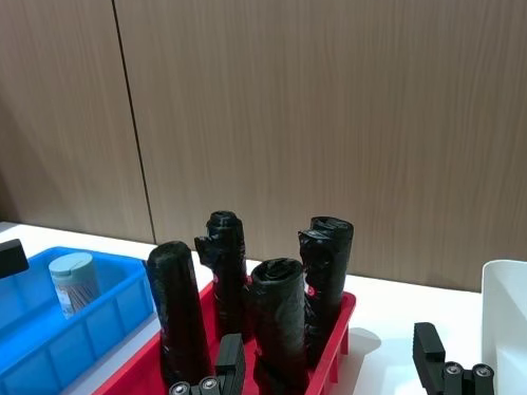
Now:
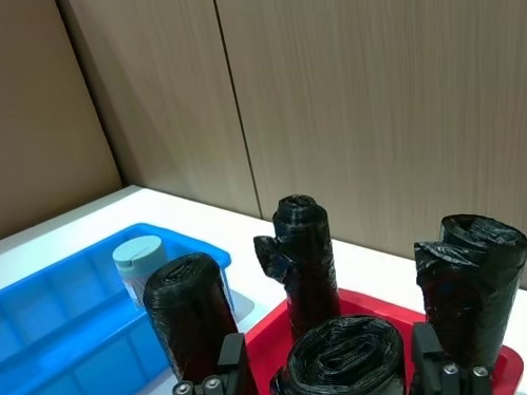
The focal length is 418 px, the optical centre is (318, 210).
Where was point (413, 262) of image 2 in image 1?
hidden
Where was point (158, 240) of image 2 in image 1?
[89, 255]
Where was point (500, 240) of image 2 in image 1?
[340, 226]
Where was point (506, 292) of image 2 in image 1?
[344, 252]
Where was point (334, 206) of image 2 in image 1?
hidden
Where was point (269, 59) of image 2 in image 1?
[172, 118]
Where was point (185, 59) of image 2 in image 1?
[89, 110]
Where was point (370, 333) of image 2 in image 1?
[286, 264]
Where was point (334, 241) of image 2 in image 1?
hidden
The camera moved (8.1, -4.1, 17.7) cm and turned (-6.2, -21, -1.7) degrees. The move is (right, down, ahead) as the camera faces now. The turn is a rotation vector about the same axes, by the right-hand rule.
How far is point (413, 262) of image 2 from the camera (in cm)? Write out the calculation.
Match in image 1: hidden, so can't triangulate
Depth: about 49.4 cm
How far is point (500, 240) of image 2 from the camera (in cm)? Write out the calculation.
Match in image 1: (340, 226)
Lens distortion: small
Corrected for the turn = (340, 226) rotated by (6.2, 21, 1.7) degrees = (505, 183)
Shift in y = 183 - 240 = -57 px
Pixels from centre = 183 - 210 = -27 px
Depth = (focal length * move down - pixels from centre * move ahead) / shift = (418 * (-4.1) - (-27) * 17.7) / (-57) = (-1713.8 - (-477.9)) / (-57) = -1235.9 / (-57) = 21.7 cm
